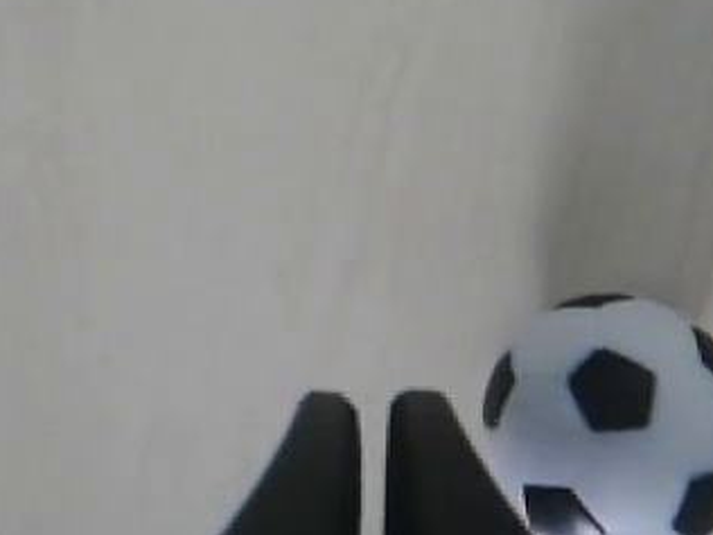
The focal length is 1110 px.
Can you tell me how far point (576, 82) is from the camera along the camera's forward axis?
156 mm

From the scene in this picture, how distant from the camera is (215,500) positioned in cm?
18.2

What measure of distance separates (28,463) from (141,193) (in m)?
0.050

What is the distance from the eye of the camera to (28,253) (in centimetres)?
17.2

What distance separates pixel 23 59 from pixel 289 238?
47 millimetres

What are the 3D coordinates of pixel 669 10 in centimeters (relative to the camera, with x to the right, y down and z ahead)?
(4.3, -3.6, 15.2)

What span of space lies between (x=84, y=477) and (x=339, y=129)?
71 mm

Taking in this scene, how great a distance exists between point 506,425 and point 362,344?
32 mm

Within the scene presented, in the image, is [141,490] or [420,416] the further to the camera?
[141,490]

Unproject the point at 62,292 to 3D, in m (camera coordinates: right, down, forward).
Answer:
(-0.045, 0.004, 0.173)

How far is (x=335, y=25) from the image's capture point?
0.513ft

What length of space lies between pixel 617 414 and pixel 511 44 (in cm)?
5.3

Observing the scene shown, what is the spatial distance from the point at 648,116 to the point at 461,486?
0.260 ft

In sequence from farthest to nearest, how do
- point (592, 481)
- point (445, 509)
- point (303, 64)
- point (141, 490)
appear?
point (141, 490), point (303, 64), point (592, 481), point (445, 509)

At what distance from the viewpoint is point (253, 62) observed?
0.159m

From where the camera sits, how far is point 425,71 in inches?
6.19

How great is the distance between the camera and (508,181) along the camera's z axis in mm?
161

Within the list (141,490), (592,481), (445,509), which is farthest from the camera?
(141,490)

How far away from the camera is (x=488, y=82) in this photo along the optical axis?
157 millimetres

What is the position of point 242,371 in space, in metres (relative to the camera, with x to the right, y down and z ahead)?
(-0.018, 0.016, 0.175)

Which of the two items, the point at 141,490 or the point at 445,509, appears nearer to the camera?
the point at 445,509

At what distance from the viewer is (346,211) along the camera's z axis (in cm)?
16.5

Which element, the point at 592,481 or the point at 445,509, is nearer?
the point at 445,509
